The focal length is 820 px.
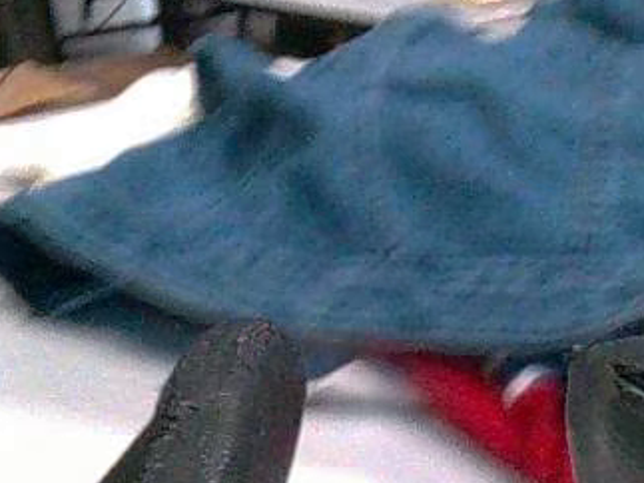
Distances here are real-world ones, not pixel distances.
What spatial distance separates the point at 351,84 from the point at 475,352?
0.19 metres

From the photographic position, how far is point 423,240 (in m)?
0.30

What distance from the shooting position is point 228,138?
1.422 ft

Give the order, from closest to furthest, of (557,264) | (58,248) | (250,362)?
(250,362) < (557,264) < (58,248)

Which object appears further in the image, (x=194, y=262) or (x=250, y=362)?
(x=194, y=262)

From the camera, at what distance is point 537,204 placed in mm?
293

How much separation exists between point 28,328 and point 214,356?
30.4cm

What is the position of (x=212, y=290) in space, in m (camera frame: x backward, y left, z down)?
(-0.306, 0.041, 0.019)

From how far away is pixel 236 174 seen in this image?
1.326 feet

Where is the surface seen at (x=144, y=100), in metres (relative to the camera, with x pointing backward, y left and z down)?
(-0.624, 0.132, -0.104)

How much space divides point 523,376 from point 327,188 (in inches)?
4.84

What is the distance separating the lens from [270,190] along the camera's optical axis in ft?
1.18

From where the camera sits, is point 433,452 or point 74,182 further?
point 74,182

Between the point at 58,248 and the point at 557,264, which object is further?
the point at 58,248

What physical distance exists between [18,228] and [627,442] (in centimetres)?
31.4

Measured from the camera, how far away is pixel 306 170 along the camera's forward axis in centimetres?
34.8

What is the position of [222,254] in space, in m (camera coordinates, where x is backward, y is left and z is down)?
(-0.328, 0.039, 0.006)

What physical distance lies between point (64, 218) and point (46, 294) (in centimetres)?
4.8

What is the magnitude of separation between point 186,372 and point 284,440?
13 mm

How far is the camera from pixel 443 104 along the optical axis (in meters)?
0.36

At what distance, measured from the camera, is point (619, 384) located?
0.08 metres

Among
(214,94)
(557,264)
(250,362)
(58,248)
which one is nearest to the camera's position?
(250,362)

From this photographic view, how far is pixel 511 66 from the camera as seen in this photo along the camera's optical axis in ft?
1.25
